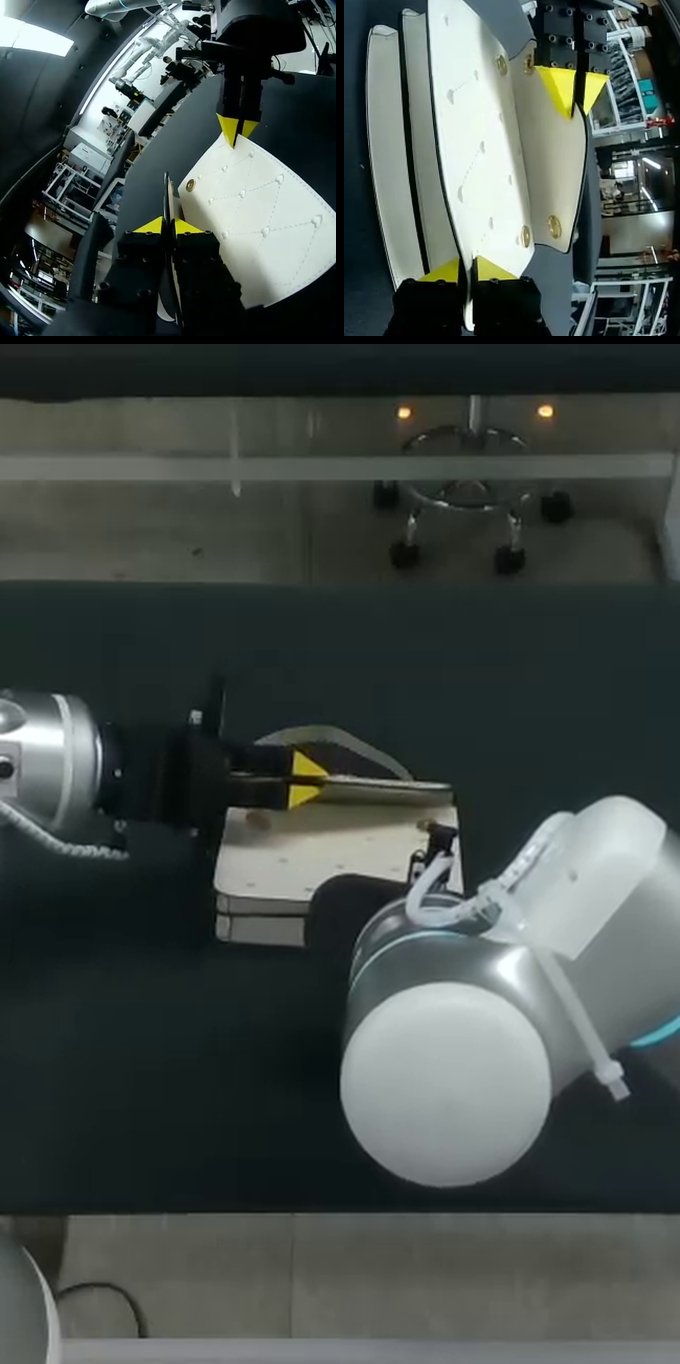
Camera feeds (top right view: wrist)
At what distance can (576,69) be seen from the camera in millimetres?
145

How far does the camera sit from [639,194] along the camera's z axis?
463.9 cm

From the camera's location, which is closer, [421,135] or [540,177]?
[421,135]

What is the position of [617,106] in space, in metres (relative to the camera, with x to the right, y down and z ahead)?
(1.317, -0.740, 2.414)

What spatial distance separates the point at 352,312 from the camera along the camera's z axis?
79 mm

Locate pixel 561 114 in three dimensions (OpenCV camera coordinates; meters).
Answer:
(0.037, -0.038, 0.154)

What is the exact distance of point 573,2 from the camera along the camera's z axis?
4.65 inches

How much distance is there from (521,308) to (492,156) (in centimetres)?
8.9

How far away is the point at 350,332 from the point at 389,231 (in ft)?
0.233

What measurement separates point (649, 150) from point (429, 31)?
112.34 inches

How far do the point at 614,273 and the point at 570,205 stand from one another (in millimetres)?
3129

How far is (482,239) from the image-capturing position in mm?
114

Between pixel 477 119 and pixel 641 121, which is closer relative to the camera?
pixel 477 119

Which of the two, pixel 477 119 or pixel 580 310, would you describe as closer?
pixel 477 119

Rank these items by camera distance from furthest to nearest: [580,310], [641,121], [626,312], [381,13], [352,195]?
[626,312]
[641,121]
[580,310]
[381,13]
[352,195]

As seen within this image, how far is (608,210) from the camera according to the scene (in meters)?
5.031

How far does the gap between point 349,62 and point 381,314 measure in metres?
0.162

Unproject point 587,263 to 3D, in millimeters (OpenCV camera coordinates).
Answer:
(406, 474, 1018)

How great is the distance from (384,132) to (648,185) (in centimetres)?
553.6

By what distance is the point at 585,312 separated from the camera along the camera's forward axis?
1.258 meters

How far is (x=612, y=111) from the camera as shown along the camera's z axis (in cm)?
249.2

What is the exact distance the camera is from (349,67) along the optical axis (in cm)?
10.0

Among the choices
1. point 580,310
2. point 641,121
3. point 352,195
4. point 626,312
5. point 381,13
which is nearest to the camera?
point 352,195
